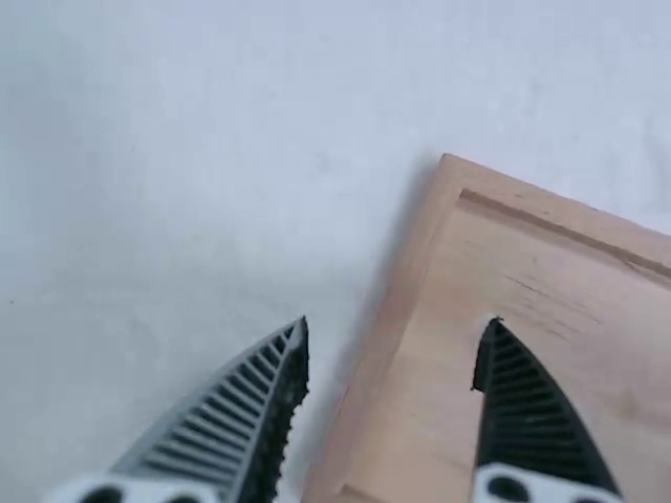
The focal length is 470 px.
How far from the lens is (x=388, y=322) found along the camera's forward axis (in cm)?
15.1

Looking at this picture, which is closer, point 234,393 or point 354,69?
point 234,393

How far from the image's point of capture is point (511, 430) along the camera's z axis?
92 mm

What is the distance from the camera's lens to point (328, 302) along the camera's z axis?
154 mm

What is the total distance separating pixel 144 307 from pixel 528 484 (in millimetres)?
122

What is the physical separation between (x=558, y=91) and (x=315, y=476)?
5.92 inches

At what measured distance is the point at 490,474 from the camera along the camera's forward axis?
7.8 centimetres

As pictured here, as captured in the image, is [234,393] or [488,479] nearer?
[488,479]

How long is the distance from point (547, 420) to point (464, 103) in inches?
4.36

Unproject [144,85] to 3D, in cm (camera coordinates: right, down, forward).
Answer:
(-6.6, -5.8, 16.5)

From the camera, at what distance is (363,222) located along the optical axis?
0.518ft

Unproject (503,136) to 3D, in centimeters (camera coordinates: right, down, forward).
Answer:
(5.8, -3.9, 16.2)

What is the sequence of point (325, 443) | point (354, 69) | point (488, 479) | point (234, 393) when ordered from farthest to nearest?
1. point (354, 69)
2. point (325, 443)
3. point (234, 393)
4. point (488, 479)

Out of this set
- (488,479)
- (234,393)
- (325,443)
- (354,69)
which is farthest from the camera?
(354,69)

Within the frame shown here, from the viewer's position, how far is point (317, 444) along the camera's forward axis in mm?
148

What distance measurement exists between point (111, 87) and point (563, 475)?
172 millimetres

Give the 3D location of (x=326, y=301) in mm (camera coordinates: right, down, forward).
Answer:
(-3, 16, 154)

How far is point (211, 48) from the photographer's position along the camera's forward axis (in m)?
0.167

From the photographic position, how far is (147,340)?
0.500 feet

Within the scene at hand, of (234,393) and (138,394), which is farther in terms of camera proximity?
(138,394)

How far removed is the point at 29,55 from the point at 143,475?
0.157m

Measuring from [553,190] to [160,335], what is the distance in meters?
0.138

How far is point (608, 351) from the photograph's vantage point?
0.499 ft
